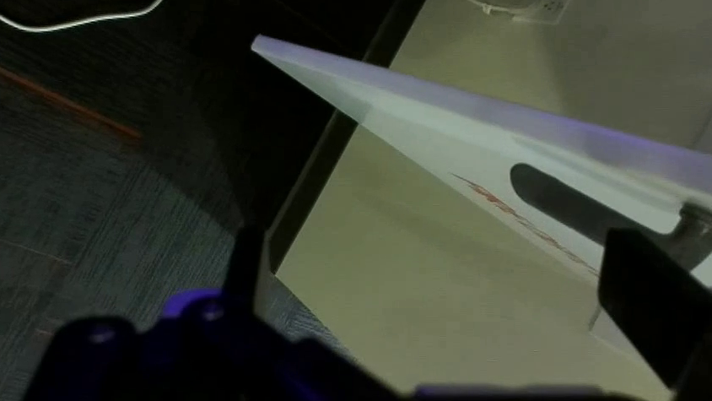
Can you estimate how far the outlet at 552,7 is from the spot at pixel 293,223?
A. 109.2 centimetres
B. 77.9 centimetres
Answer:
B
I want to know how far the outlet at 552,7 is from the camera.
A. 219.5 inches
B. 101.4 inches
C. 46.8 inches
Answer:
C
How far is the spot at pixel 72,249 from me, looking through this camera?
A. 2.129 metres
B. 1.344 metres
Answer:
B
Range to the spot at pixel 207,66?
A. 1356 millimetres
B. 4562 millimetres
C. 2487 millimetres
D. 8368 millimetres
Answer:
A
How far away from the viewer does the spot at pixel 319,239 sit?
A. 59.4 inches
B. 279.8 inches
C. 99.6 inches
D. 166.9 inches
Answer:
A
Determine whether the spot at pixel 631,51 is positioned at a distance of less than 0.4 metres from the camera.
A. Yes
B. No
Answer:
B
